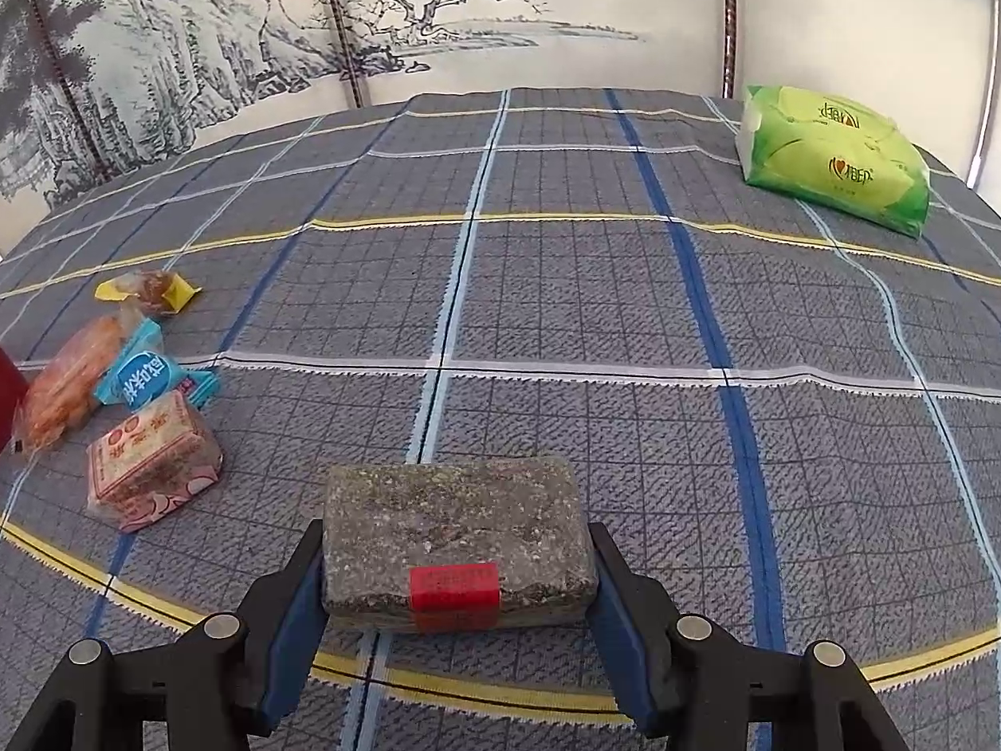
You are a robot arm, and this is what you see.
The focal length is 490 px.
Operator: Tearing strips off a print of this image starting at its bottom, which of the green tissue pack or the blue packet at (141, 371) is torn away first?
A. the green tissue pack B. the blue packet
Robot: B
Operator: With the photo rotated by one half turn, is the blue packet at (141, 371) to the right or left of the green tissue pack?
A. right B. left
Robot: A
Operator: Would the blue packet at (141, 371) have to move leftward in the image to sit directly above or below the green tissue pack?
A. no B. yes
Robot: A
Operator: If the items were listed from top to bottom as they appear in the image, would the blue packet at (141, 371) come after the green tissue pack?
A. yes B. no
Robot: A
